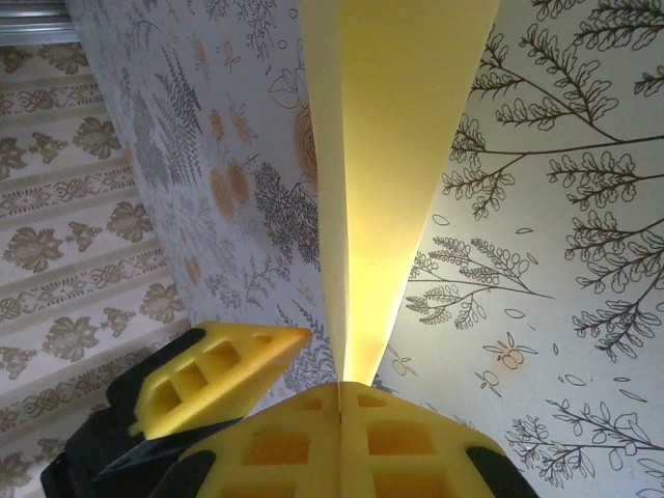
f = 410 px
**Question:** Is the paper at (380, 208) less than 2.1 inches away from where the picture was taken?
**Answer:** no

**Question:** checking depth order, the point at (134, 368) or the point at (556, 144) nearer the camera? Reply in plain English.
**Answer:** It's the point at (556, 144).

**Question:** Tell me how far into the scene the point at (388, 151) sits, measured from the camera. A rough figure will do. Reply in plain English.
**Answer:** Somewhere near 4 inches.

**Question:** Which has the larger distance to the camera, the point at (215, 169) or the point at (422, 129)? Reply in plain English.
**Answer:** The point at (215, 169) is the farther one.

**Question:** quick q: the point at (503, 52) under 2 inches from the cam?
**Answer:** no

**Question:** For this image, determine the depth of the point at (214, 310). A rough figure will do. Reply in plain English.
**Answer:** Looks like 18 inches.

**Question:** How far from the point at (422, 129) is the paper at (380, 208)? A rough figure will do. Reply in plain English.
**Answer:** Just about 1 inch.

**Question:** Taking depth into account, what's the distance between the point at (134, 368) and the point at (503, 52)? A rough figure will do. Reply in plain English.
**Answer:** approx 6 inches

